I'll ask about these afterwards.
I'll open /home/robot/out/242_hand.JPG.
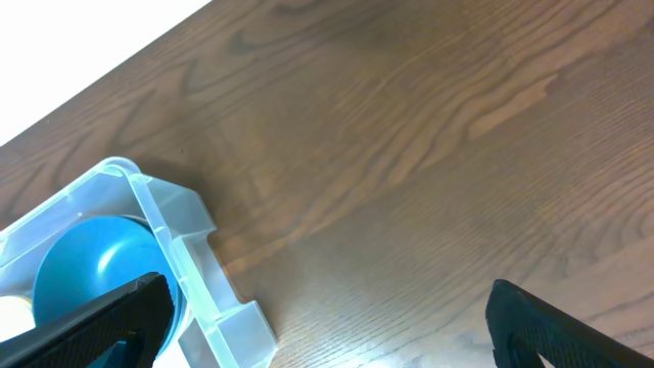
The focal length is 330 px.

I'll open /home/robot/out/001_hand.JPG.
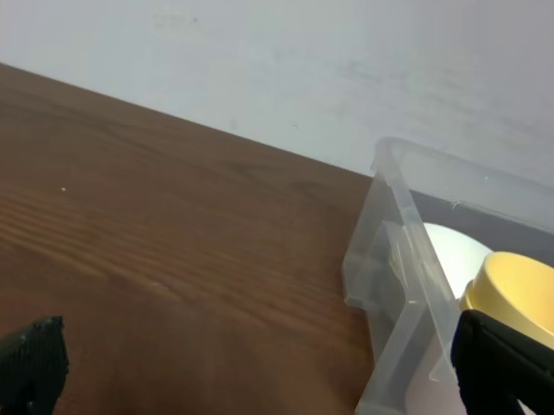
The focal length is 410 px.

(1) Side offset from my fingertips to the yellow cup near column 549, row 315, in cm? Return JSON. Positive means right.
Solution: {"right_cm": 16.9}
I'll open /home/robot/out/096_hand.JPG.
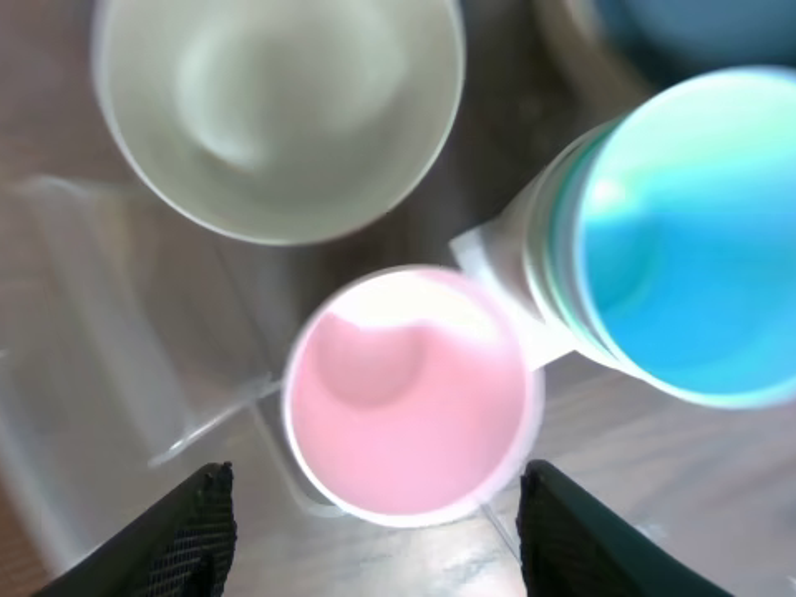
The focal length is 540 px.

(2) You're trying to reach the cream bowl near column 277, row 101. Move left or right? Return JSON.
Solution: {"answer": "left"}
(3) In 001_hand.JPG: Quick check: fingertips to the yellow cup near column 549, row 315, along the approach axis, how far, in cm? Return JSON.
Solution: {"answer_cm": 10.2}
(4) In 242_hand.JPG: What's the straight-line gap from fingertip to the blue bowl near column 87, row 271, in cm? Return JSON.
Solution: {"answer_cm": 40.5}
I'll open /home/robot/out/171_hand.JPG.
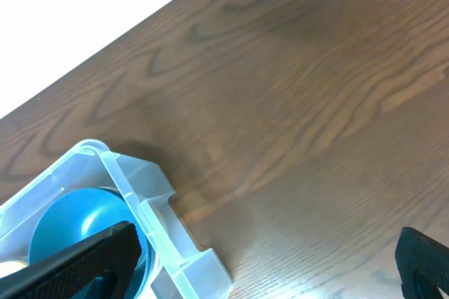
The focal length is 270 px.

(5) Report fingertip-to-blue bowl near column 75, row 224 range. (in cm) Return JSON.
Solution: {"answer_cm": 41.1}
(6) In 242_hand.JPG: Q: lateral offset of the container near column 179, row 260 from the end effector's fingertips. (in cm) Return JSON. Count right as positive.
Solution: {"right_cm": -13.6}
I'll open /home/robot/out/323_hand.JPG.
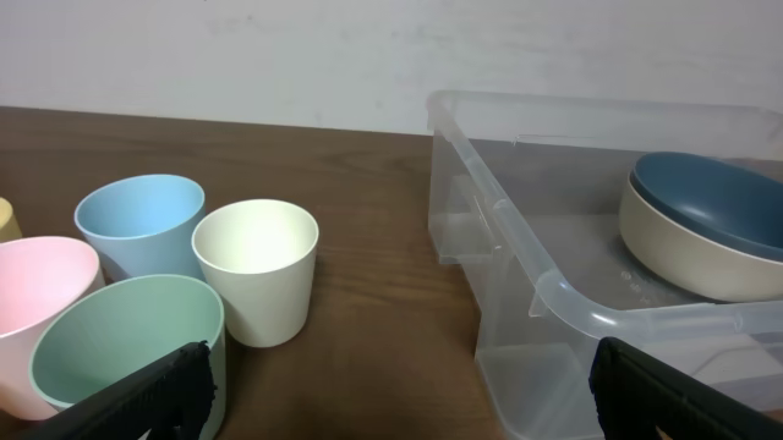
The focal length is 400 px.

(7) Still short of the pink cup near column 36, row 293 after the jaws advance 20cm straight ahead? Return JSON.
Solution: {"answer": false}
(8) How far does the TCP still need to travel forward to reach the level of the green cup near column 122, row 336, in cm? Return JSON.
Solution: {"answer_cm": 9.5}
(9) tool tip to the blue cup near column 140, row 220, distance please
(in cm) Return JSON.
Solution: {"answer_cm": 27.9}
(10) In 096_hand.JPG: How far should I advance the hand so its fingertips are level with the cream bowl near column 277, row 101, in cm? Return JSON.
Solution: {"answer_cm": 16.5}
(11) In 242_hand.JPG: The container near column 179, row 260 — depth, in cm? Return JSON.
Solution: {"answer_cm": 30.7}
